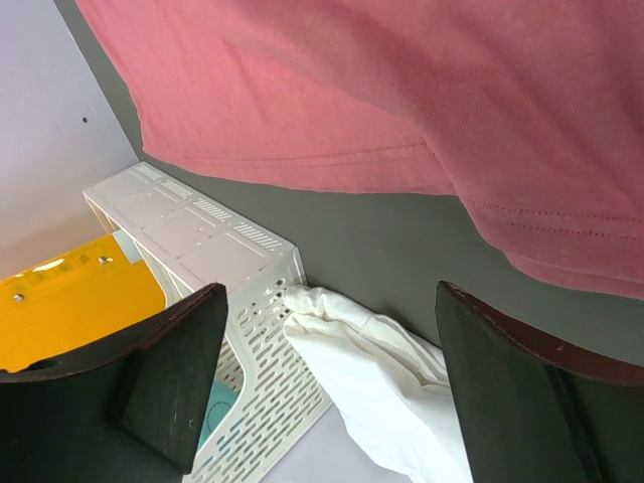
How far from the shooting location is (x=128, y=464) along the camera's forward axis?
0.080 metres

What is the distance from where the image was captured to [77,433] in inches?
2.51

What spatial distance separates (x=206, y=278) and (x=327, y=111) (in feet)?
0.601

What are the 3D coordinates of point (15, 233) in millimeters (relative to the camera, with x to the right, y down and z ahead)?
(-388, -10, 484)

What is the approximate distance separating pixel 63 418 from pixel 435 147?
134 millimetres

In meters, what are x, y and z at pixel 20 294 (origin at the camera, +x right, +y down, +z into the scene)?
(-0.320, 0.055, 0.406)

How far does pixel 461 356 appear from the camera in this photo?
11.8cm

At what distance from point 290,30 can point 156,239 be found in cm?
27.6

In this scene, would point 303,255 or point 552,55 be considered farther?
point 303,255

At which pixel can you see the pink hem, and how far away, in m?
(404, 100), 0.147 m

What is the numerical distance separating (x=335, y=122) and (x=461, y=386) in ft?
0.500

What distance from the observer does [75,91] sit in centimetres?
48.8

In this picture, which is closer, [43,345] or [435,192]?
[435,192]

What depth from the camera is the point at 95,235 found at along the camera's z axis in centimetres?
54.7

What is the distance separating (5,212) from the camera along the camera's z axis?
18.59 inches

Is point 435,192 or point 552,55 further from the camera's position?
point 435,192

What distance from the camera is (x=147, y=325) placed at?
0.101 m

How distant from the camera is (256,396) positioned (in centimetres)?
38.2
